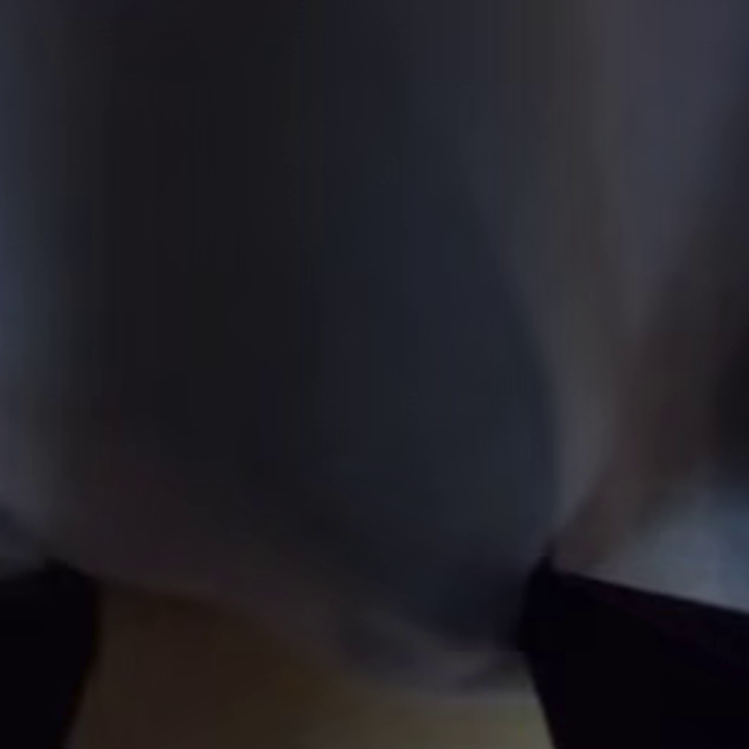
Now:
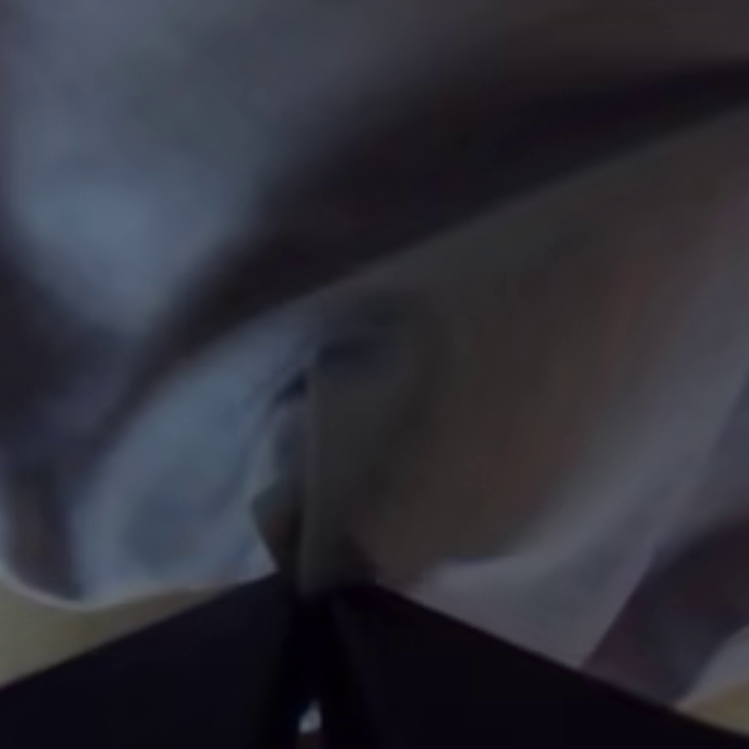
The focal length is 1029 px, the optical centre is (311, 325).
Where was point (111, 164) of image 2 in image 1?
out of view
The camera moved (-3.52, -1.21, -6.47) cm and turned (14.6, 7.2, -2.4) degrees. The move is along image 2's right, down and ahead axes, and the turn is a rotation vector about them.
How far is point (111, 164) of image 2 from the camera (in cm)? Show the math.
Same point in image 1: out of view, so can't triangulate
Estimated depth ≈ 12.8 cm
